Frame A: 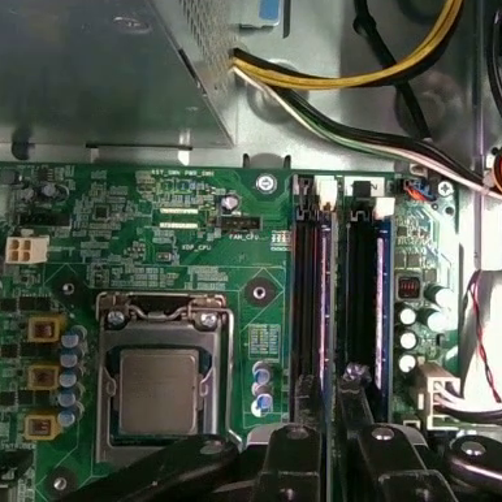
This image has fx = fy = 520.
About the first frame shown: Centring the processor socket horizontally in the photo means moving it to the right.
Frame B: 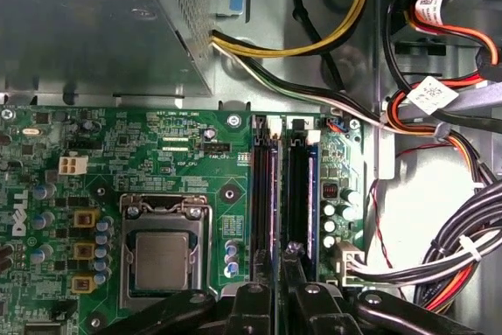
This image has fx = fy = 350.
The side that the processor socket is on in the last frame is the left.
